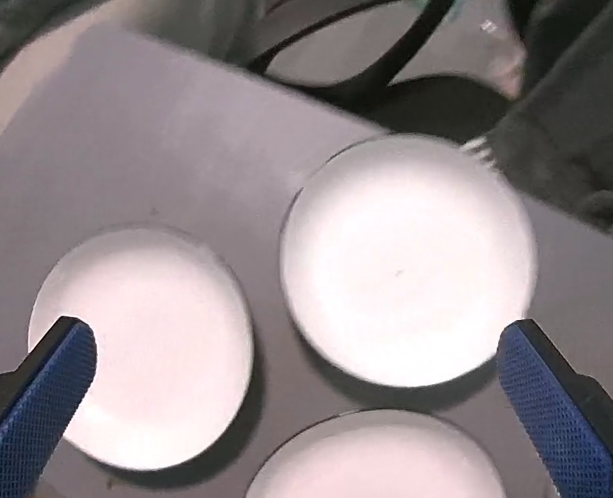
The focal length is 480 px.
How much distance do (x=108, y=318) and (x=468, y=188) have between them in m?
0.278

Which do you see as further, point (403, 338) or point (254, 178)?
point (254, 178)

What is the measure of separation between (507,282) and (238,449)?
21.6cm

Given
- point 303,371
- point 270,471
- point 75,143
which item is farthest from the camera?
point 75,143

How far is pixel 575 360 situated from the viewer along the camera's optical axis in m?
0.314

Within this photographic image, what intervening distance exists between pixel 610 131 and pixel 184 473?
0.531m

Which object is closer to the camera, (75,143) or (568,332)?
(568,332)

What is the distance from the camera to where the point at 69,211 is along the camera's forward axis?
0.365 m

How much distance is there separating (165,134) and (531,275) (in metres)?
0.299

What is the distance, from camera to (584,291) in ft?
1.067

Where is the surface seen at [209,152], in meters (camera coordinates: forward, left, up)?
(0.372, 0.077, 0.076)

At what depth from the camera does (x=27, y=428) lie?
0.252 feet

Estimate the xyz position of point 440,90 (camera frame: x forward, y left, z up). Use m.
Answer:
(0.612, -0.183, 0.212)

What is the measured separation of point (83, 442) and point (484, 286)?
0.302m

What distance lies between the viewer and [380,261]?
1.096 feet

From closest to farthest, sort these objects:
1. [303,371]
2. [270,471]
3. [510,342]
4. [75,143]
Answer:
[510,342] < [270,471] < [303,371] < [75,143]

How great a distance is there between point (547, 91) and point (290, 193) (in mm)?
368

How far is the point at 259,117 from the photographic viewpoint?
377 mm

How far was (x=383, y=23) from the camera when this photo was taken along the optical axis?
1.193 meters

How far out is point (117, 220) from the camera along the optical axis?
1.185 feet

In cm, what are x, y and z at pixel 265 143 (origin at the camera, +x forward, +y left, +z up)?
(37.1, 3.2, 8.3)

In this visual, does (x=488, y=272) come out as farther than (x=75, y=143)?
No

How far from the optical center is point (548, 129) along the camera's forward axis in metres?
0.533
